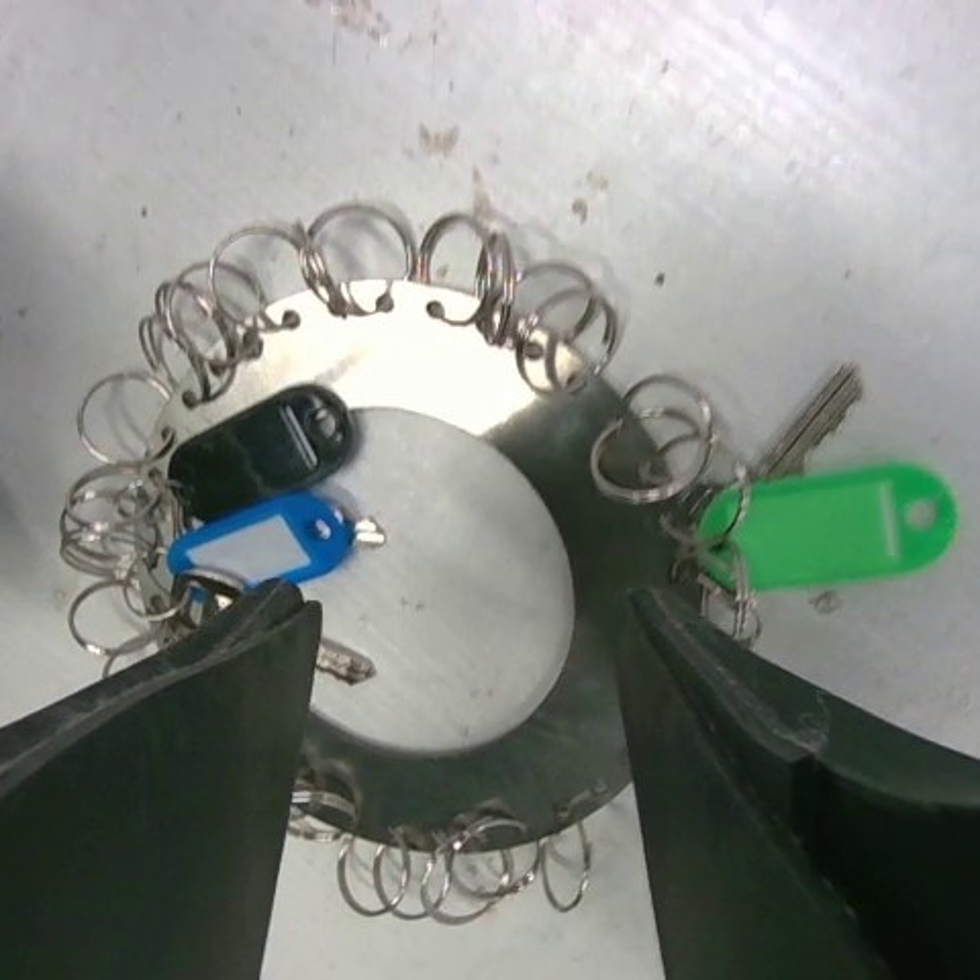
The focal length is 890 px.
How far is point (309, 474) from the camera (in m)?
0.202
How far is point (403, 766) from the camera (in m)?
0.221
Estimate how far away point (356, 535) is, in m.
0.209
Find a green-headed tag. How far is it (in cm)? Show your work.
Location: (850, 525)
Endpoints: (734, 542), (954, 510)
Apparent span = sqrt((954 - 734)^2 + (542 - 510)^2) = 222 px
Actual span ≈ 4.2 cm
Distance from the camera = focal length * actual span / apparent span = 890 * 4.2 / 222 = 16.8 cm
